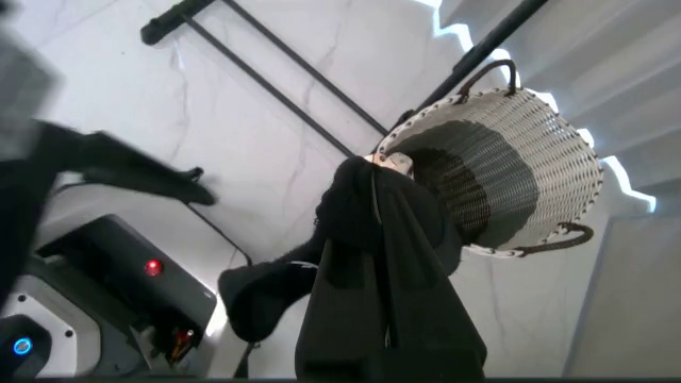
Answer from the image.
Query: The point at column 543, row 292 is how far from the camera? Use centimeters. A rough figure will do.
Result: 114 cm
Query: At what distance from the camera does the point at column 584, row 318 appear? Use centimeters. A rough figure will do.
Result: 115 cm
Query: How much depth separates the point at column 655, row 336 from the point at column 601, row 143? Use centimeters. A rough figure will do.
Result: 27 cm
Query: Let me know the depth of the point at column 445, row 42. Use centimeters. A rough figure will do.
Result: 128 cm
